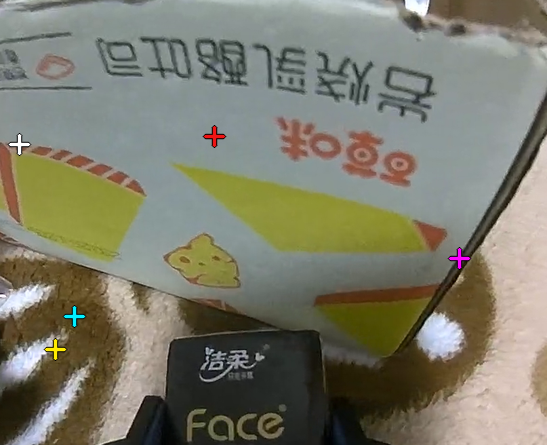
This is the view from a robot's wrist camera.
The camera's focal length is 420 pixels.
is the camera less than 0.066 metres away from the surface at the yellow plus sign no
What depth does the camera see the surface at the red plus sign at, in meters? 0.07
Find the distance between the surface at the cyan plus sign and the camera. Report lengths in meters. 0.13
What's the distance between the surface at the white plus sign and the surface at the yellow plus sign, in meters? 0.08
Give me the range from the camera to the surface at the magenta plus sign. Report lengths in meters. 0.08
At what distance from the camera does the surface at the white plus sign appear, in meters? 0.09
